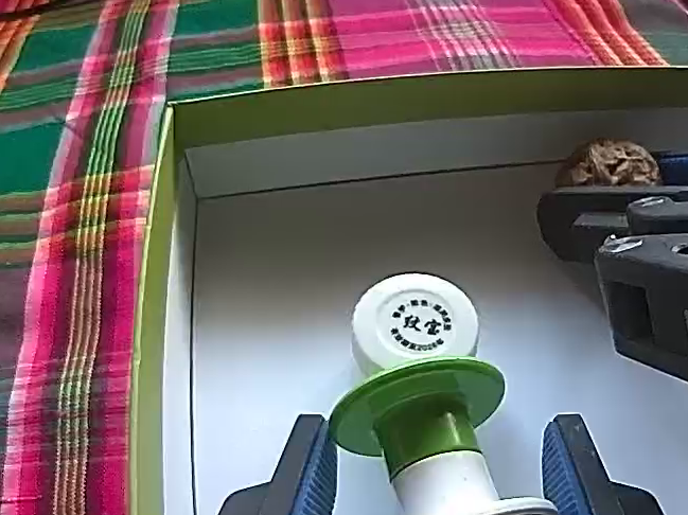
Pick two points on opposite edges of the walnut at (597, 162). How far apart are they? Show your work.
Actual span ≈ 2.6 cm
Edges: (563, 163), (657, 161)
Span in the image = sqrt((657 - 563)^2 + (163 - 161)^2) = 94 px
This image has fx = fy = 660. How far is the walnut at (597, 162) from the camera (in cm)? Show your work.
Distance = focal length * actual span / span in the image = 660 * 2.6 / 94 = 18.3 cm
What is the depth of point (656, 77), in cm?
18.0
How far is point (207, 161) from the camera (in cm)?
16.9
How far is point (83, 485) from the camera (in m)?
0.126
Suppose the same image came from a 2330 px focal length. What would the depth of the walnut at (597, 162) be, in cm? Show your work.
Distance = focal length * actual span / span in the image = 2330 * 2.6 / 94 = 64.4 cm
